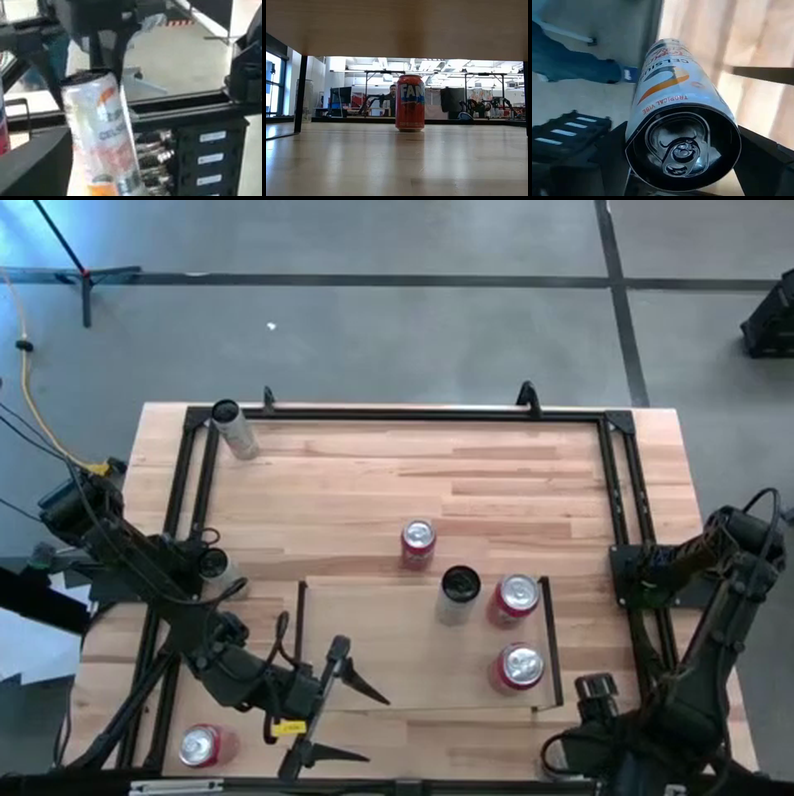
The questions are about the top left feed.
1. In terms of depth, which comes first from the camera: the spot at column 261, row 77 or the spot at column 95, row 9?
the spot at column 95, row 9
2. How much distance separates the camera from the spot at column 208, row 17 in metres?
3.75 meters
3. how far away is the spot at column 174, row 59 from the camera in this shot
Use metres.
3.07 meters
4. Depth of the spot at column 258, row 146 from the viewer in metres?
2.16 meters
